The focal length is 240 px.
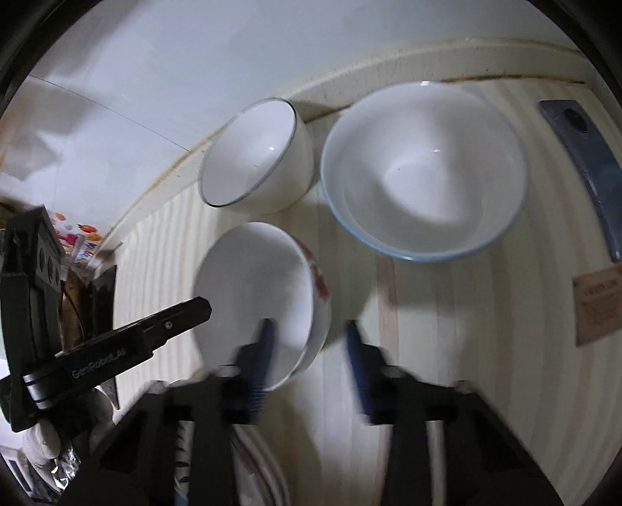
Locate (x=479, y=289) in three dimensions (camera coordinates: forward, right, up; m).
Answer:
(0.128, 0.111, -0.016)

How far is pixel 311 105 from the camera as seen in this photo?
20.6 centimetres

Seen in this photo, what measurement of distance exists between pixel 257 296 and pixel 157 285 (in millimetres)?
235

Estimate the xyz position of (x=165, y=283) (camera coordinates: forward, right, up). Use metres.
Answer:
(0.313, -0.217, -0.028)

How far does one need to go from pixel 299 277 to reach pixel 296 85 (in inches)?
7.43

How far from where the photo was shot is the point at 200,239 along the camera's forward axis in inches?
11.13

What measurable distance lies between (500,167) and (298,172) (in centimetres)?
14.2

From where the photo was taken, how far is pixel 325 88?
0.608ft

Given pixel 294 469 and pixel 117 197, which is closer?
pixel 294 469

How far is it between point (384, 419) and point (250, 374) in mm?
50

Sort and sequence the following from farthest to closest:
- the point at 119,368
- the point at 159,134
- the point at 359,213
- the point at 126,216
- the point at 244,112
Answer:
the point at 126,216, the point at 159,134, the point at 244,112, the point at 359,213, the point at 119,368

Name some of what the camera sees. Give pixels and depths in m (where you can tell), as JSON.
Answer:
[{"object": "small brown card", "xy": [599, 304]}, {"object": "phone", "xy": [587, 164]}, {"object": "dotted blue-rimmed bowl", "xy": [424, 167], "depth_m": 0.161}]

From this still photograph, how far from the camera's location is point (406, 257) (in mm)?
99

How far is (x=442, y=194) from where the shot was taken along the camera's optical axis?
15.1 centimetres

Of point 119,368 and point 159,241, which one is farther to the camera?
point 159,241

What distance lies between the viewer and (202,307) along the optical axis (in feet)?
0.529

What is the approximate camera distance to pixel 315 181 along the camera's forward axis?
0.209 metres

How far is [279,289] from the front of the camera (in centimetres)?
19.9
